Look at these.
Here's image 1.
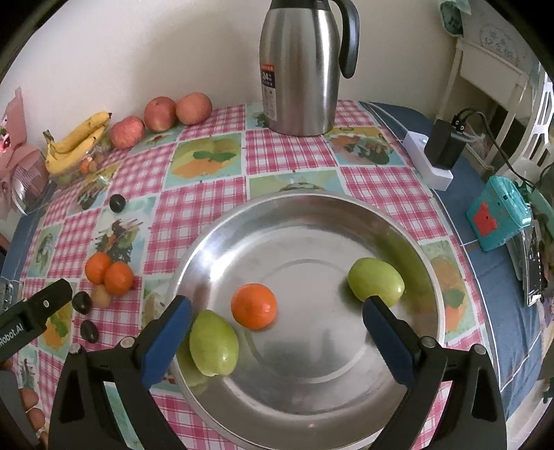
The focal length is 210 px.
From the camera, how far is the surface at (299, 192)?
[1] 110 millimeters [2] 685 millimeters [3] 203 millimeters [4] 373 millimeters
[3] 203 millimeters

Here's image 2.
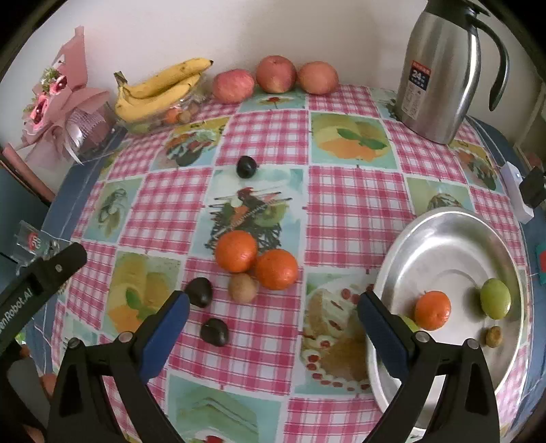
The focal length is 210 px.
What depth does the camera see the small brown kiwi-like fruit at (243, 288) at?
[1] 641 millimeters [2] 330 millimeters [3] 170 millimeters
[3] 170 millimeters

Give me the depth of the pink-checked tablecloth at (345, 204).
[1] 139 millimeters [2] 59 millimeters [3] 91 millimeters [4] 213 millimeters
[4] 213 millimeters

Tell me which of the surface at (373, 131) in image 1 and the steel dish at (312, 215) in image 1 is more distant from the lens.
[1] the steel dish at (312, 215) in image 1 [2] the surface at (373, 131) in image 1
[2] the surface at (373, 131) in image 1

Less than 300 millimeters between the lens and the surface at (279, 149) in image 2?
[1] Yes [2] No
[1] Yes

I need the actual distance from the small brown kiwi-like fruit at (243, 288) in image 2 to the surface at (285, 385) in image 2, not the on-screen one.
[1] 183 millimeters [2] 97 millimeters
[2] 97 millimeters

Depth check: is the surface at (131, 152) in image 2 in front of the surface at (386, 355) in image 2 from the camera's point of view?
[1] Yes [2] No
[2] No

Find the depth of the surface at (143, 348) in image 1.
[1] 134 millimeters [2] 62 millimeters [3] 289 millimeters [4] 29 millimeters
[2] 62 millimeters

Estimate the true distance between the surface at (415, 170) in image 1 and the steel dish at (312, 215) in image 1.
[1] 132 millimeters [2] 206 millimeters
[2] 206 millimeters

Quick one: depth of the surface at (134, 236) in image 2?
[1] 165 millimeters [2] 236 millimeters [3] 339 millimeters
[2] 236 millimeters

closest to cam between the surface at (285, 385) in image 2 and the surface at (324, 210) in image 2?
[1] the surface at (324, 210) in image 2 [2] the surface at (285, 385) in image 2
[2] the surface at (285, 385) in image 2

